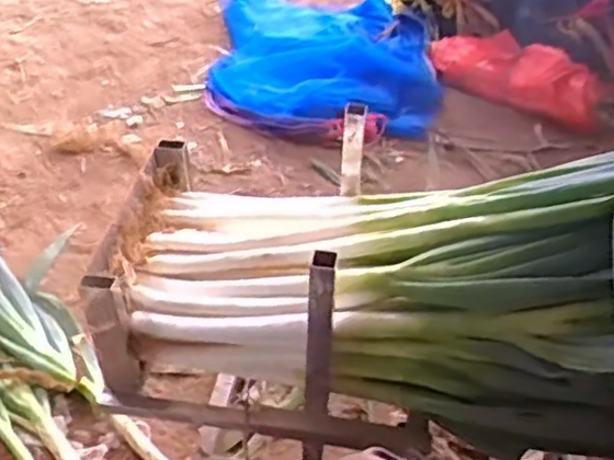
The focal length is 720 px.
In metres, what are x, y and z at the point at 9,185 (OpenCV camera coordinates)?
(-0.571, -0.085, 1.384)

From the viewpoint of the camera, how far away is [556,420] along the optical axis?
2.406 feet

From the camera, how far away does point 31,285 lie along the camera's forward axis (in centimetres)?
121.8

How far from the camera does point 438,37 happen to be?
1.56 metres

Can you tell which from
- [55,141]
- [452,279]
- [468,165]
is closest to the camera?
[452,279]

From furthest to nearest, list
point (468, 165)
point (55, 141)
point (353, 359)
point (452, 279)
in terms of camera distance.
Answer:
point (55, 141), point (468, 165), point (353, 359), point (452, 279)

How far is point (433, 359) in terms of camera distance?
2.479 feet

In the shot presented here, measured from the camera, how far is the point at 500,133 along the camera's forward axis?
1.33 meters

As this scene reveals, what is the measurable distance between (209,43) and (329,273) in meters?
1.18

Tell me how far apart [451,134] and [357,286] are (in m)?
0.69

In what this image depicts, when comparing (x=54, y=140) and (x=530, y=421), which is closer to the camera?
(x=530, y=421)

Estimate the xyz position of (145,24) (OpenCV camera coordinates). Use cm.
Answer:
(-41.1, -52.2, 182.5)

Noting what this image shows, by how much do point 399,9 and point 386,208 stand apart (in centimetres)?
87.6

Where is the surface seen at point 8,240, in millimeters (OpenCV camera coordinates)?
(-545, 19, 1316)

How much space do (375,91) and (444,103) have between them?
13.9 cm

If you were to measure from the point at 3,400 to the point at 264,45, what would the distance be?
0.97 metres

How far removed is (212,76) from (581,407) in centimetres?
113.8

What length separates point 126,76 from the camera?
1661mm

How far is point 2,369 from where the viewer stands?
1067 mm

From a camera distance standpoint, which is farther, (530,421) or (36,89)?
(36,89)

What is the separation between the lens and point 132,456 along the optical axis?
0.98 metres

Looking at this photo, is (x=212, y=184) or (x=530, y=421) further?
(x=212, y=184)

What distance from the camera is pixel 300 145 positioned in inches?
55.69
